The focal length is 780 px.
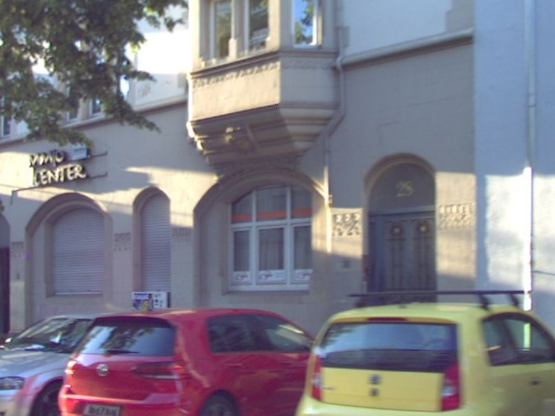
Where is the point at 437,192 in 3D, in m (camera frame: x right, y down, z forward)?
(2.42, -0.22, 12.38)

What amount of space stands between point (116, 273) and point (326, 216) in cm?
516

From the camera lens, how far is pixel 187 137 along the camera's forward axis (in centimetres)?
1520

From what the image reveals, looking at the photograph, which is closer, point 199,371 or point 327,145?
point 199,371

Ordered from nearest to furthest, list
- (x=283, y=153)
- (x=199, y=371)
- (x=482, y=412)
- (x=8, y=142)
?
(x=482, y=412)
(x=199, y=371)
(x=283, y=153)
(x=8, y=142)

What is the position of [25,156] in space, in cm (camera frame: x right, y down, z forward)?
(-612, -122, 1853)

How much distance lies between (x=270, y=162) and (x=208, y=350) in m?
7.34

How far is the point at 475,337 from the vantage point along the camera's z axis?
18.9 ft

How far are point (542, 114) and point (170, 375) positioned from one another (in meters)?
7.32

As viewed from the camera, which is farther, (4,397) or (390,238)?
(390,238)

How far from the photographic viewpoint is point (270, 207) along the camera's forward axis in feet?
49.9

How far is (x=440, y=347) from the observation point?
19.4 feet

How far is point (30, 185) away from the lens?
18359 millimetres

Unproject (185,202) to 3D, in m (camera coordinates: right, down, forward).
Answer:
(-1.86, -0.11, 15.46)

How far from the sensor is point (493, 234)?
1192 centimetres

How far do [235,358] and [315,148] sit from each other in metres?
6.82

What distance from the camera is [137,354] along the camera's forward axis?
700 centimetres

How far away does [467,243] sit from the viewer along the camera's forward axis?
12132 mm

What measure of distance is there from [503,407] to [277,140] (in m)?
8.75

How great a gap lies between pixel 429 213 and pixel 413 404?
728 cm

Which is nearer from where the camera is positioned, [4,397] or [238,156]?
[4,397]

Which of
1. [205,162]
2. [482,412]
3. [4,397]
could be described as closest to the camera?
[482,412]

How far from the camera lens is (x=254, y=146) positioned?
14.1 meters
